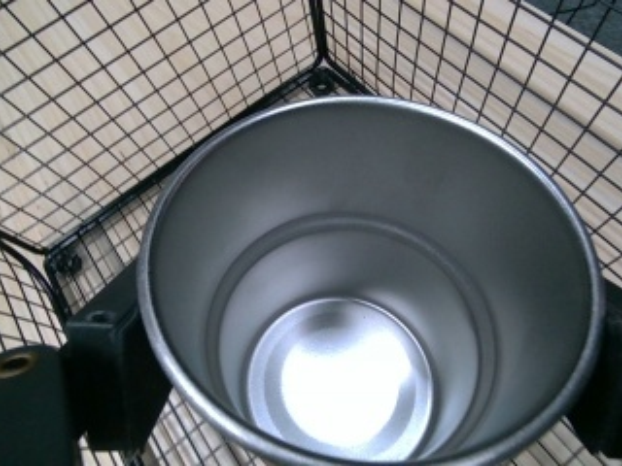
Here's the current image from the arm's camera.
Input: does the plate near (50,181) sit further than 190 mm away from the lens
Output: I don't see a plate.
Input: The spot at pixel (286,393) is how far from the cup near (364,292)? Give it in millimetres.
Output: 34 mm.
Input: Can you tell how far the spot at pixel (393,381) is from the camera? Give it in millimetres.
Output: 105 mm.
